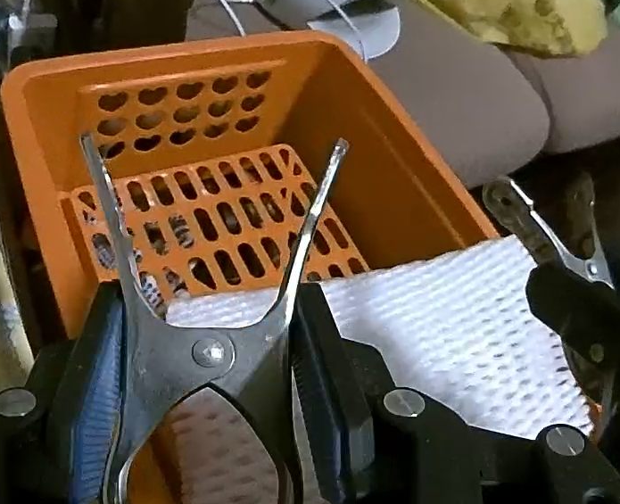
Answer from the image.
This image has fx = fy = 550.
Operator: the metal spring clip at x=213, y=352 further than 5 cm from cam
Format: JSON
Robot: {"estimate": true}
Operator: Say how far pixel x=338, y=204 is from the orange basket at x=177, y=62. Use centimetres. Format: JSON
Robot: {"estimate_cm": 15.2}
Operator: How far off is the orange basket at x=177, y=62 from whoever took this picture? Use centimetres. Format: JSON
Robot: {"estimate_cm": 31.4}
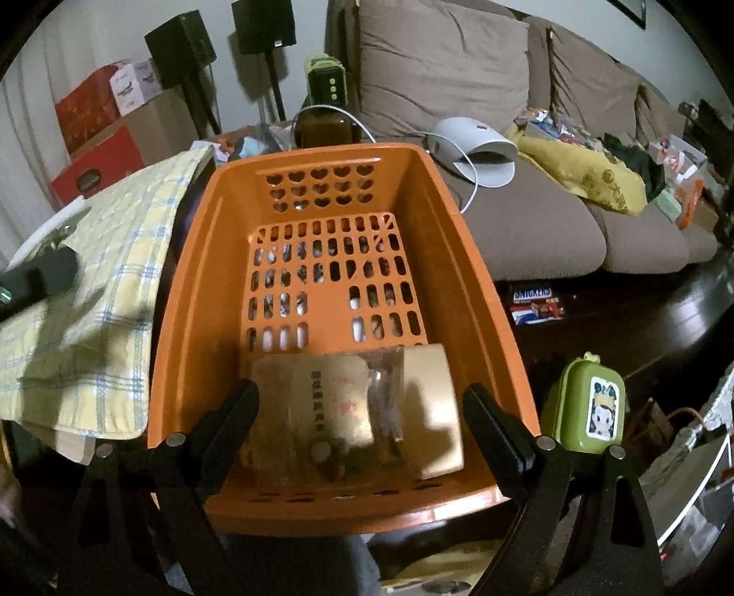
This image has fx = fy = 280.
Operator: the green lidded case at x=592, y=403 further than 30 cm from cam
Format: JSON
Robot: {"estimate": true}
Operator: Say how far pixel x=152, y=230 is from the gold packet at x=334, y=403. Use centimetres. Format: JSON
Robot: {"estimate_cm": 22.1}
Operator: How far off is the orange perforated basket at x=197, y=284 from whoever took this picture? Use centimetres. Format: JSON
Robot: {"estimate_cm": 20.3}
